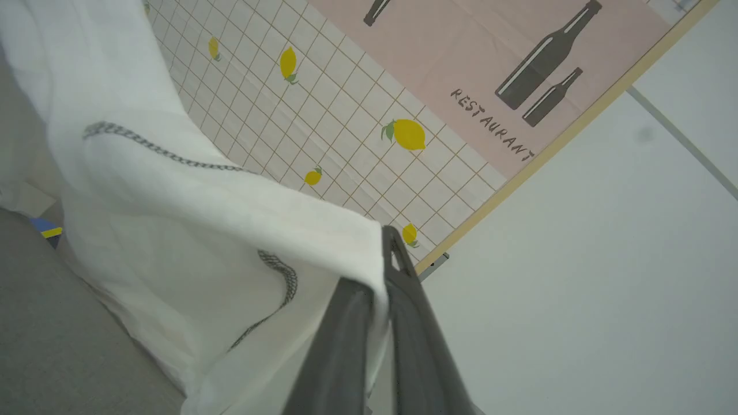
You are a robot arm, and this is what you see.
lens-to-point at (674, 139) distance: 0.533 metres
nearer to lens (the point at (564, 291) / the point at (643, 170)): the point at (643, 170)
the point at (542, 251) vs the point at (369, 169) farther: the point at (542, 251)
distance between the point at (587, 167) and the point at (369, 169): 0.464 metres
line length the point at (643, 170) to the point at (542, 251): 0.258 metres
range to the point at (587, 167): 0.593 metres
